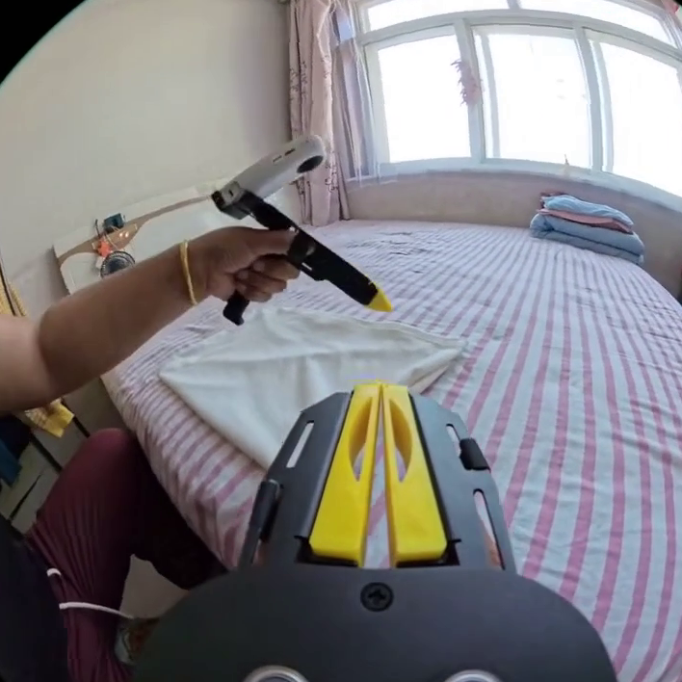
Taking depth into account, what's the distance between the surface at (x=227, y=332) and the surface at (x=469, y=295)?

around 67.1 cm

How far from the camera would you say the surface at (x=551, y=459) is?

around 23.4 cm

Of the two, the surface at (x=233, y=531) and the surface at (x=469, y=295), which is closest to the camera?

the surface at (x=233, y=531)

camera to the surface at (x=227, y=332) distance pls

around 72.3 cm

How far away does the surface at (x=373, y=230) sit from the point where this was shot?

around 186.9 cm

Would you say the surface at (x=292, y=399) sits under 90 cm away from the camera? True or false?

true

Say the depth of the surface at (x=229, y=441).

around 35.6 cm

